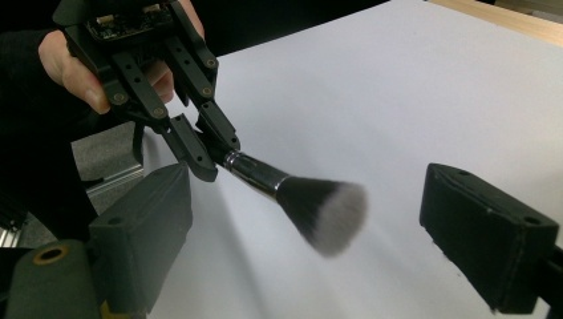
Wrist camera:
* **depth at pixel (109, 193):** 1.33 metres
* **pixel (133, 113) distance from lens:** 0.17 metres
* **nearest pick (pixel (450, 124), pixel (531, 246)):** Pixel (531, 246)
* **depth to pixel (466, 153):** 0.25 metres
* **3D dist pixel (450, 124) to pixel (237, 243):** 0.23 metres
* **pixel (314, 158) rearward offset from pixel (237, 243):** 0.05 metres
